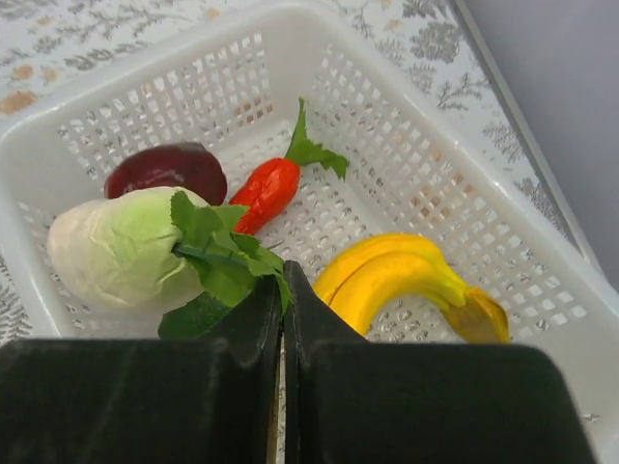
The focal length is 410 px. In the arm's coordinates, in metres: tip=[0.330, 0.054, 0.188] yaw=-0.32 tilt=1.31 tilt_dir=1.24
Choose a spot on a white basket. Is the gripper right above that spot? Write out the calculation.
White basket: at (221, 85)
Spot straight below the gripper: (279, 342)
Gap right in the picture ≈ -0.048 m
Gap up in the picture ≈ 0.183 m
Picture right, in the arm's axes = (cos(yaw), sin(yaw)) = (cos(-0.32), sin(-0.32)) = (0.949, -0.315)
Picture up, in the arm's axes = (-sin(yaw), cos(yaw)) = (0.315, 0.949)
Move = gap right × picture right + gap up × picture up = -0.048 × (0.949, -0.315) + 0.183 × (0.315, 0.949) = (0.012, 0.189) m
Goal = tip + move = (0.330, 0.054) + (0.012, 0.189) = (0.342, 0.243) m
Length of the move = √(0.012² + 0.189²) = 0.189 m
Lined up (within 0.02 m)? 0.189 ≥ 0.02, so no
